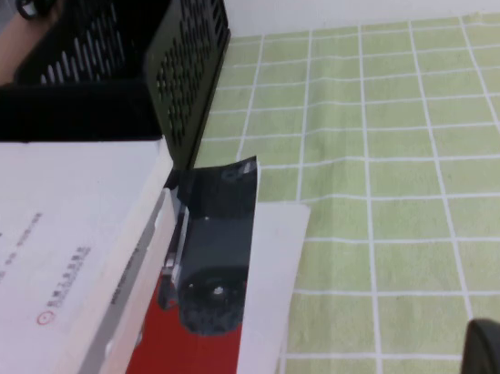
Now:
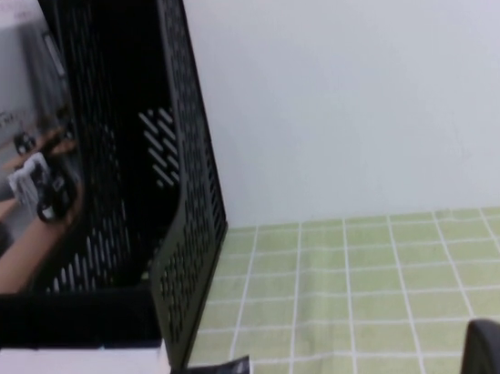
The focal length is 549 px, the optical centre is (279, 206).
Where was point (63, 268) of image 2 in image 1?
[50, 66]
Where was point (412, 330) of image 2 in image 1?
[429, 136]
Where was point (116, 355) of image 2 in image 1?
[112, 146]
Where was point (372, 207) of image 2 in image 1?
[392, 12]
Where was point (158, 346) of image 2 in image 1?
[158, 139]
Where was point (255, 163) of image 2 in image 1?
out of view
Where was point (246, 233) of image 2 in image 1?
[251, 42]
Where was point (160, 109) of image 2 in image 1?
out of view
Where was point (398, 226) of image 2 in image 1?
[420, 32]
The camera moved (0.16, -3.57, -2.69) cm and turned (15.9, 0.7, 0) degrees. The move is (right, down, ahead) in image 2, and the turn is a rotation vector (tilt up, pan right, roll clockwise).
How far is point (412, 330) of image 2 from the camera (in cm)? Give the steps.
Match in image 1: (429, 136)
Lens distortion: small
Corrected for the turn = (429, 136) rotated by (-15.9, -0.7, 0) degrees = (422, 289)
Parallax in y = 289 - 330 = -41 px
Pixels from centre = 289 - 206 = 83 px
Depth = (focal length * move down - pixels from centre * move ahead) / parallax = (549 * (-3.57) - 83 * (-2.69)) / (-41) = (-1959.93 - (-223.27)) / (-41) = -1736.66 / (-41) = 42.4 cm
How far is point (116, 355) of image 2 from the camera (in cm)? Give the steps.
Match in image 1: (112, 146)
Lens distortion: small
Corrected for the turn = (112, 146) rotated by (-15.9, -0.7, 0) degrees = (103, 300)
Parallax in y = 300 - 355 = -55 px
Pixels from centre = 300 - 206 = 94 px
Depth = (focal length * move down - pixels from centre * move ahead) / parallax = (549 * (-3.57) - 94 * (-2.69)) / (-55) = (-1959.93 - (-252.86)) / (-55) = -1707.07 / (-55) = 31.0 cm
